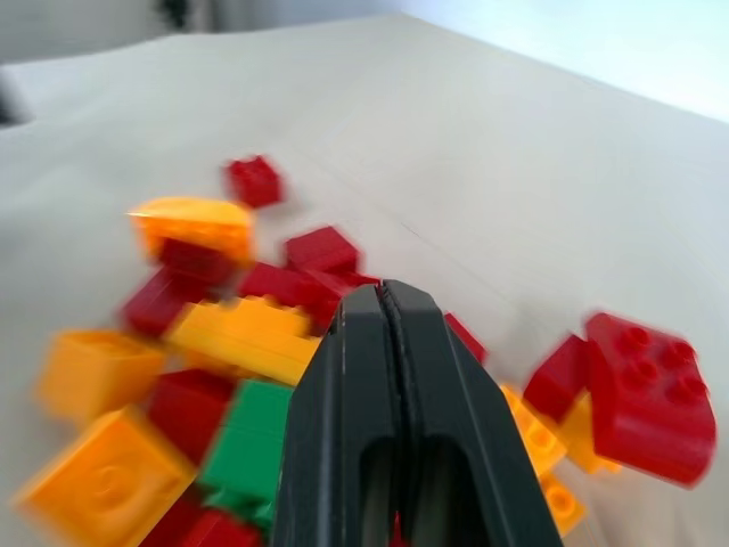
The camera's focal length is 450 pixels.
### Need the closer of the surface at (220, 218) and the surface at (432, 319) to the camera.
Going with the surface at (432, 319).

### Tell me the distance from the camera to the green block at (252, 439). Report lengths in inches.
Around 5.3 inches.

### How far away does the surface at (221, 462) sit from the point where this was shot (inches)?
About 5.1 inches.

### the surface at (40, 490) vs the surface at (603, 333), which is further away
The surface at (603, 333), it's more distant.

